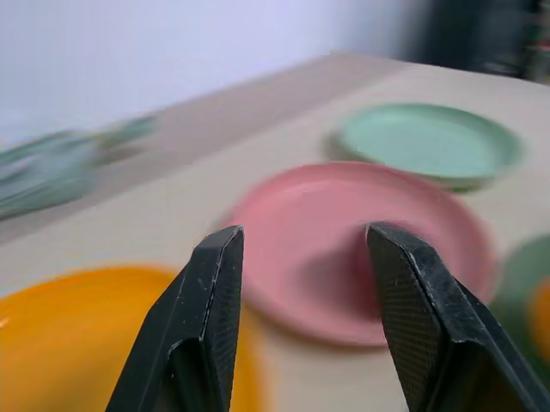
(1) How far is the spot at (498, 68) from where the picture was taken in cm?
Solution: about 86.9 centimetres
(2) how much farther is the spot at (441, 186) compared to the spot at (128, 370)
Answer in cm.
Solution: about 27.1 centimetres
(3) From where this photo was taken, how far away is the spot at (406, 235) in cm?
Solution: about 8.5 centimetres
(4) The spot at (202, 315) is how far from the camera in cm?
Solution: about 6.3 centimetres
(5) Length of the straight line joining the spot at (128, 370) and the spot at (485, 330) in cm?
Solution: about 6.4 centimetres
